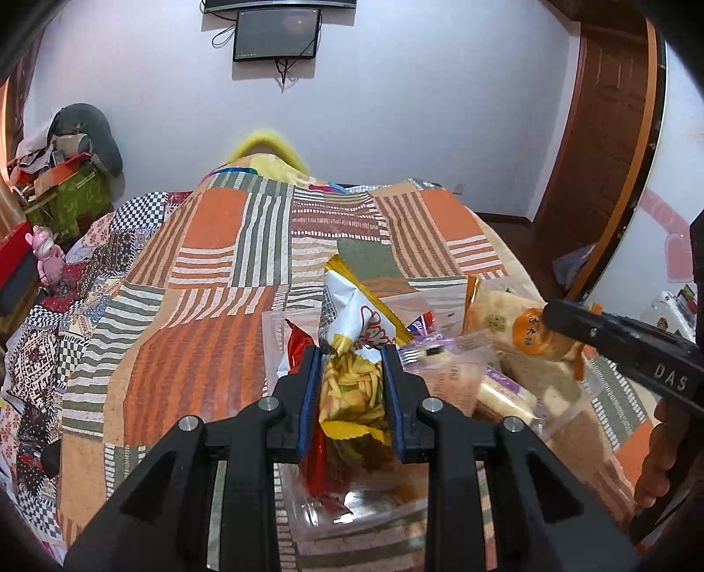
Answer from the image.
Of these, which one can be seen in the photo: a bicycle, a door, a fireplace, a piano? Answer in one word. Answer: Door
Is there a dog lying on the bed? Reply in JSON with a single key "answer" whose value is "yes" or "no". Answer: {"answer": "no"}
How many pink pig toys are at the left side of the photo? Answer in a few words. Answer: Just one
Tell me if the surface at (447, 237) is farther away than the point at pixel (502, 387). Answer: yes
